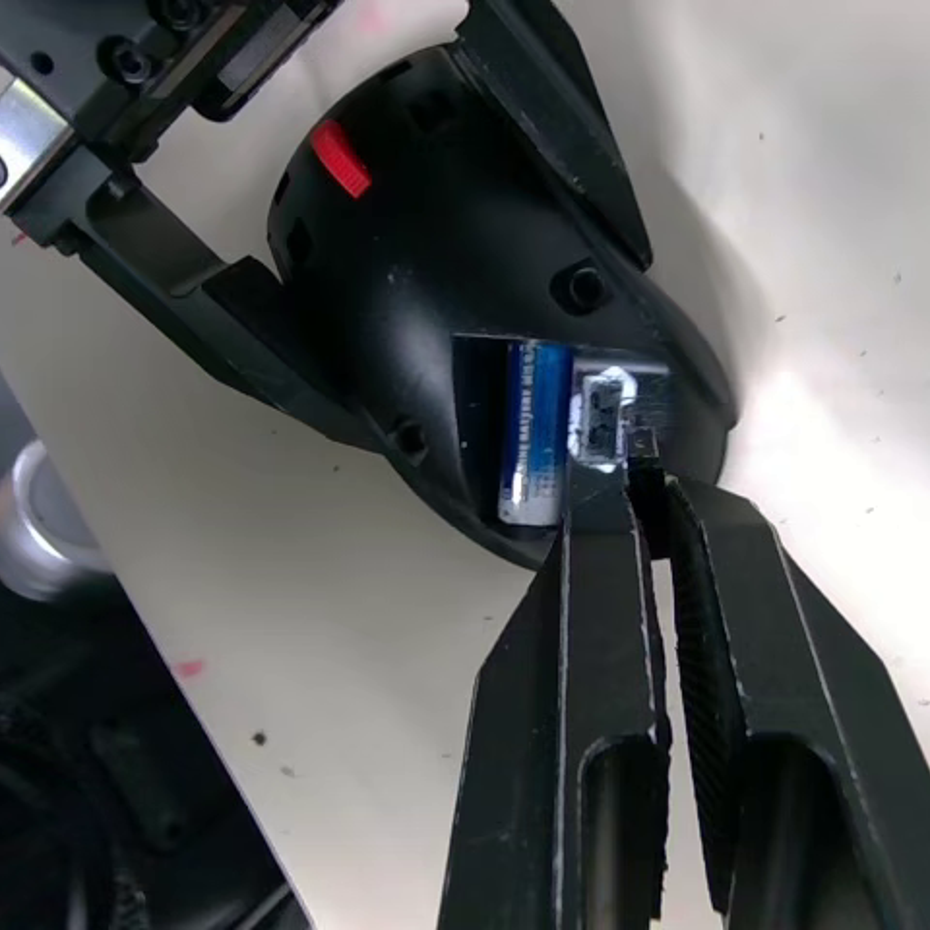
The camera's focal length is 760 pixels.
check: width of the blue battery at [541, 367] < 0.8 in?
Yes.
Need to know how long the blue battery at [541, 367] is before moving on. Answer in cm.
3.1 cm.
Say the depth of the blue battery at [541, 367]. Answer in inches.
5.0 in.
